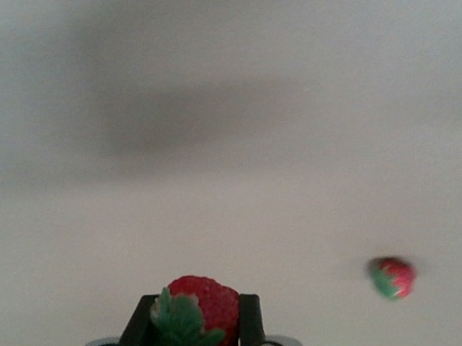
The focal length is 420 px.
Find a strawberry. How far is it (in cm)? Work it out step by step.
Pixel: (196, 309)
Edges: (155, 326), (238, 326)
Size in pixels = 238 - 155 = 83 px
Real size ~ 2.7 cm
Depth = focal length * real size / size in pixels = 420 * 2.7 / 83 = 13.7 cm
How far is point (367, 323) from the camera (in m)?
0.411
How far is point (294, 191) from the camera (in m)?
0.320
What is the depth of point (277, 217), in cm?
33.8
